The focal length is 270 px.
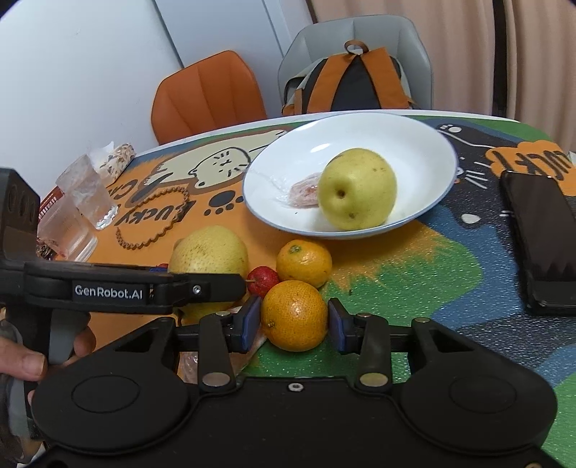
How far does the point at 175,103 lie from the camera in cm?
95.3

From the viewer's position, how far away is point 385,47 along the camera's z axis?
0.58m

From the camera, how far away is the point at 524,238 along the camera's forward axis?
156 millimetres

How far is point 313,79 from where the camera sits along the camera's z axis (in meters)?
0.65

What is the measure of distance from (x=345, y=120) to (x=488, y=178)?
184mm

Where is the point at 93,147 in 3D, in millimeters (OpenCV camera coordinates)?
(-724, -322, 719)

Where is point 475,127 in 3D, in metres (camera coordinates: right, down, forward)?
(0.255, -0.157, 0.296)

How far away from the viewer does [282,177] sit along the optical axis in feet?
0.94

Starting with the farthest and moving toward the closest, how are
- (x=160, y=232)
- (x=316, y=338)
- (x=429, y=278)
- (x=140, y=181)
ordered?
(x=140, y=181) > (x=160, y=232) > (x=429, y=278) > (x=316, y=338)

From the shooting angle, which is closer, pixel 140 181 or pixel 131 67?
pixel 140 181

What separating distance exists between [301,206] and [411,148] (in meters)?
0.14

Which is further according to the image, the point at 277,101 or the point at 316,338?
the point at 277,101

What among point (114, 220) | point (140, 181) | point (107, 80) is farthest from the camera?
point (107, 80)

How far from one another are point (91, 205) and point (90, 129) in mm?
609

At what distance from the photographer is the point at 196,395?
5.1cm

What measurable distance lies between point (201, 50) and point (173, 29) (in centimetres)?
19.6

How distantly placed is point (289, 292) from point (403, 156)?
8.26 inches

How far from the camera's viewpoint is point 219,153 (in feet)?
1.44

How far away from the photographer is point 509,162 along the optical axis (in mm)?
232

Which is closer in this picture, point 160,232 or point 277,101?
point 160,232

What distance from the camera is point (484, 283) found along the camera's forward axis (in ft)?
0.52

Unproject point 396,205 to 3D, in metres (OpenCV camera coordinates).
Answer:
(0.090, -0.029, 0.226)

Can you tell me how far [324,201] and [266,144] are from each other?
258 mm
